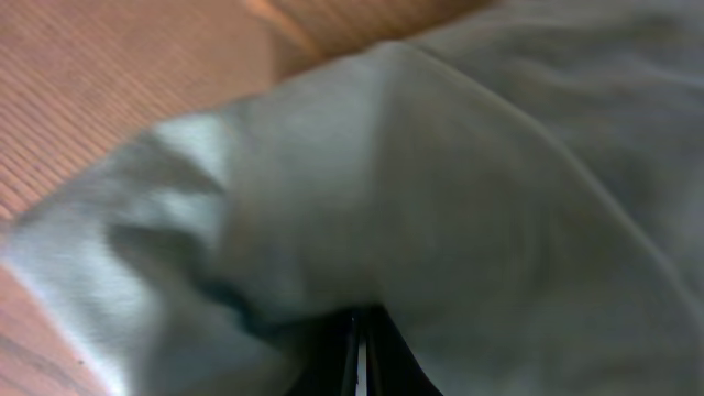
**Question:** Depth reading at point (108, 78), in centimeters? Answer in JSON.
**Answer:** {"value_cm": 20}

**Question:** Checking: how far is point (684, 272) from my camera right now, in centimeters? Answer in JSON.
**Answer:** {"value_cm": 21}

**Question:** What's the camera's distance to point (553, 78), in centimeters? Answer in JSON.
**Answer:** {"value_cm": 21}

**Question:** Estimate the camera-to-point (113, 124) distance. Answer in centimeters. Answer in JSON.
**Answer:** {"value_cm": 20}

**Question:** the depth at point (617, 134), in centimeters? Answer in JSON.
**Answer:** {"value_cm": 21}

